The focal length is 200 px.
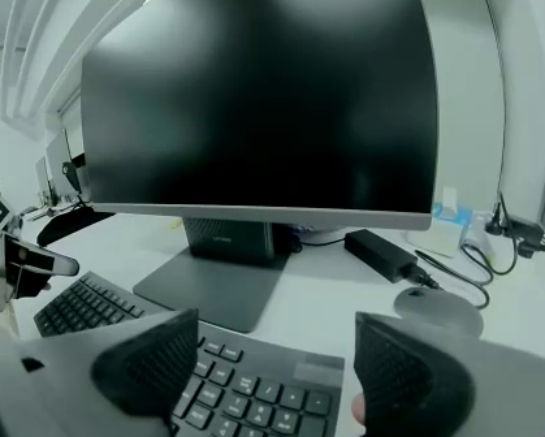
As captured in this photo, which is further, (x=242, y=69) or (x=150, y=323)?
(x=242, y=69)

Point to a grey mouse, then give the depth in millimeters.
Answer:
(438, 307), 173 millimeters

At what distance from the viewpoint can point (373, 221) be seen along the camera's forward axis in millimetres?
169

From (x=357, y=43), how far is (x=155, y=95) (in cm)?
23.3

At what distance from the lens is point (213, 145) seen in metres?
0.20

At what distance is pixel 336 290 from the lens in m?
0.26

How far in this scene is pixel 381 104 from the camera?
0.14 metres

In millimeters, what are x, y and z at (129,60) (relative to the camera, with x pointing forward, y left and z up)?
(198, 205, 226)

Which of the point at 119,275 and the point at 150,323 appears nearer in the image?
the point at 150,323

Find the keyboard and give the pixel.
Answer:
[255,432]

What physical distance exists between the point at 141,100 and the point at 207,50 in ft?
0.39

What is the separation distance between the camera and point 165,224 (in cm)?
56.8

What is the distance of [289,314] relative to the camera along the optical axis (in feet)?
0.75

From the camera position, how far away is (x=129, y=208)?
0.914 feet

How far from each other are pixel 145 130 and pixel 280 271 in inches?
11.04

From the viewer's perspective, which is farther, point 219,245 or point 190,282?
point 219,245

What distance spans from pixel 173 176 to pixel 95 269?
12.62 inches

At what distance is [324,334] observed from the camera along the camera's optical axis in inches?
7.67

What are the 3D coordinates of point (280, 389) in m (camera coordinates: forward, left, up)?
(0.127, -0.006, -0.135)
